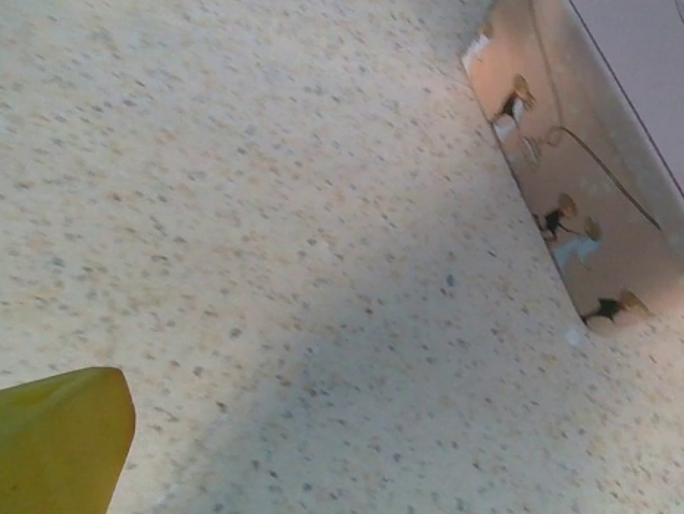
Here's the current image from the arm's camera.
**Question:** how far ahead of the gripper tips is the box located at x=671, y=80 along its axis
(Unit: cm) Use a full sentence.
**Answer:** The box located at x=671, y=80 lies ahead of the gripper tips, along the gripper axis, by 16.7cm.

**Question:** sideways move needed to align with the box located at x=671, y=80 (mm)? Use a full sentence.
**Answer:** The left-right offset of the box located at x=671, y=80 with respect to the end effector is 106mm to the right.

